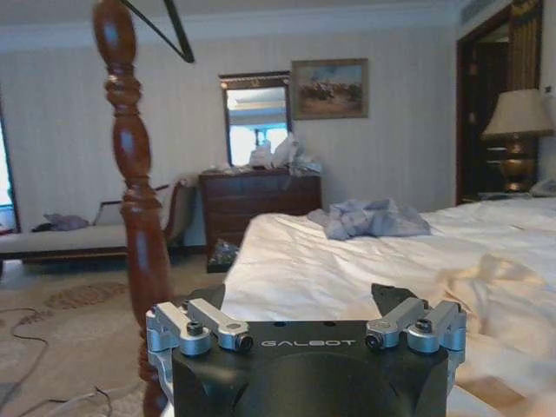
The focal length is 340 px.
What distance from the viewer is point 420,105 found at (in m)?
3.696

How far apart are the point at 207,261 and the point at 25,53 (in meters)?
2.899

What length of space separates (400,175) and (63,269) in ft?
11.998

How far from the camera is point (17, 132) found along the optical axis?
3656mm

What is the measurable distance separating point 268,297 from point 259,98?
3.224 m

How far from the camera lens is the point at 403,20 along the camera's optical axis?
3584 millimetres

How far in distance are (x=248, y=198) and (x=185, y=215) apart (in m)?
0.666

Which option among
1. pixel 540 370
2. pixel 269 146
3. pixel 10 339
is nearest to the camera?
pixel 540 370

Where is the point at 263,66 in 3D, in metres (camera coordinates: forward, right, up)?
(3.614, -0.173, 1.548)

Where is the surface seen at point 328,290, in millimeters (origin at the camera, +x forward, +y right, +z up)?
(749, 107, -170)

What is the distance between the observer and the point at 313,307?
667mm

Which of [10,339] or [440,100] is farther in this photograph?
[440,100]

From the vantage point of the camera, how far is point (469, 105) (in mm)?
3557

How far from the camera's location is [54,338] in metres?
1.955

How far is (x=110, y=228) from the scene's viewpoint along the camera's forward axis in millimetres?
3303

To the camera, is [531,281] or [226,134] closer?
[531,281]

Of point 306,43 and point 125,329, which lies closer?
point 125,329

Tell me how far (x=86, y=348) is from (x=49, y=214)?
2.554 m

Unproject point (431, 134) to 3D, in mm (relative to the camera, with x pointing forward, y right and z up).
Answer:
(3736, 1655, 859)

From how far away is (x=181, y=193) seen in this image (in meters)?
3.089

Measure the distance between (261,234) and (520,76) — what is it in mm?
2619

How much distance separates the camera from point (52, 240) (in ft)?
10.122

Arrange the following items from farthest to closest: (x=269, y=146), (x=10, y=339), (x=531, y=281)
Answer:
(x=269, y=146), (x=10, y=339), (x=531, y=281)
